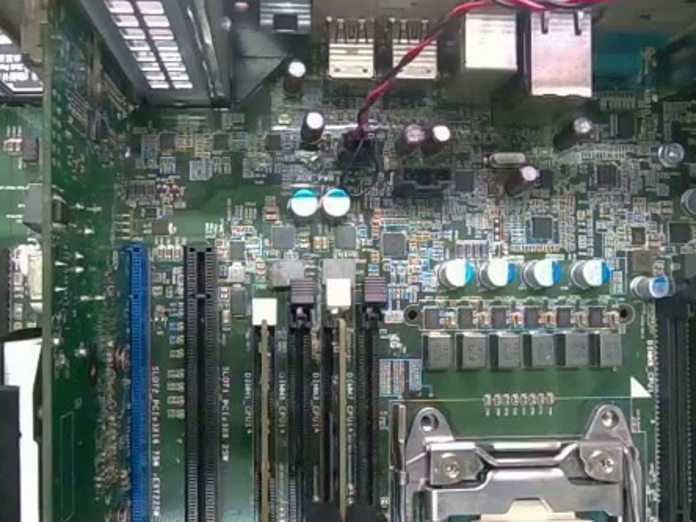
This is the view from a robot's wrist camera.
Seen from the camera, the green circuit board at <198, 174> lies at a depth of 18.5cm.
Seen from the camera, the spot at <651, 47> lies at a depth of 19.7cm.
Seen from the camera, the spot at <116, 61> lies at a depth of 15.4cm.
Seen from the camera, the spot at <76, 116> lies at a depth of 12.6cm.
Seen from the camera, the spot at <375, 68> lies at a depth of 18.1cm.
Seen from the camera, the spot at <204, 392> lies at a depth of 17.7cm.
